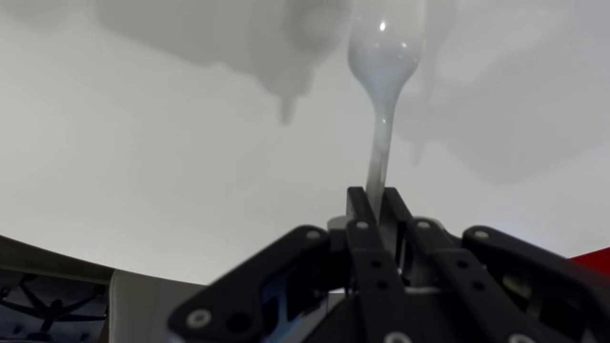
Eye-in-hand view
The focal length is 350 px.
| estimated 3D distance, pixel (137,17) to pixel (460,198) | 30.7 cm |
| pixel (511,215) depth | 36.2 cm |
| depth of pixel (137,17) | 21.1 cm |
